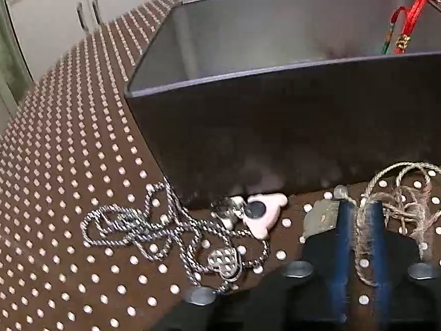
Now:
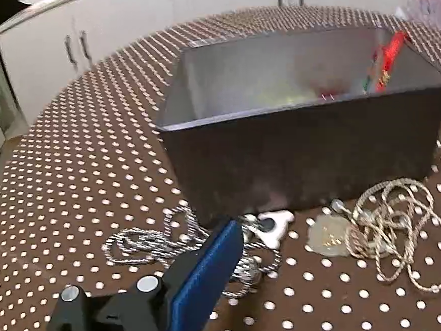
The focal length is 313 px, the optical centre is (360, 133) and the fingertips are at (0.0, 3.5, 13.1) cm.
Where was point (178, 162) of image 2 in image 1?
[149, 132]
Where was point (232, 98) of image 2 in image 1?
[227, 59]
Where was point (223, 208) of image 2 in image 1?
[207, 187]
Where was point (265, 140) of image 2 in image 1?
[259, 109]
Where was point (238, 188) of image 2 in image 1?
[225, 164]
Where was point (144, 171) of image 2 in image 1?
[131, 141]
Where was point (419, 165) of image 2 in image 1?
[439, 147]
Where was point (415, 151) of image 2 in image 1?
[436, 130]
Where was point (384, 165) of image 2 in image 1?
[398, 145]
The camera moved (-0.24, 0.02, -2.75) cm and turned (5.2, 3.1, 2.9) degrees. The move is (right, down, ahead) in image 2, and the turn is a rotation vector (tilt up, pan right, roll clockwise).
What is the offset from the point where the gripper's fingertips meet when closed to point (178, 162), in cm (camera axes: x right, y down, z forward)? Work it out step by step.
Same point in image 1: (149, 132)
Lens distortion: too large to triangulate
Depth by eye ≈ 11.7 cm
Right of the camera ≈ -7.7 cm
Down from the camera ≈ 1.2 cm
From the fingertips = (right, down, depth) - fingertips = (-7.7, 1.2, 11.7) - (0.0, 3.5, 13.1) = (-7.7, -2.3, -1.4) cm
Between the fingers? no
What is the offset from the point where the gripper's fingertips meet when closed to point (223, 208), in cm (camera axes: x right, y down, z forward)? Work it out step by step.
Same point in image 1: (207, 187)
Lens distortion: large, but it mostly cancels out here
With the camera's turn undone = (207, 187) rotated by (-5.2, -3.1, -2.9) degrees = (186, 227)
Disparity in x = 186 - 223 = -37 px
Pixels from centre = 186 - 360 = -174 px
Depth = (focal length × move right - pixels from centre × move ahead) / disparity = (313 × (-0.24) - (-174) × (-2.75)) / (-37) = (-75.12 - 478.5) / (-37) = -553.62 / (-37) = 15.0 cm
Right of the camera ≈ -7.1 cm
Down from the camera ≈ 3.9 cm
From the fingertips = (right, down, depth) - fingertips = (-7.1, 3.9, 15.0) - (0.0, 3.5, 13.1) = (-7.1, 0.4, 1.9) cm
Between the fingers? no
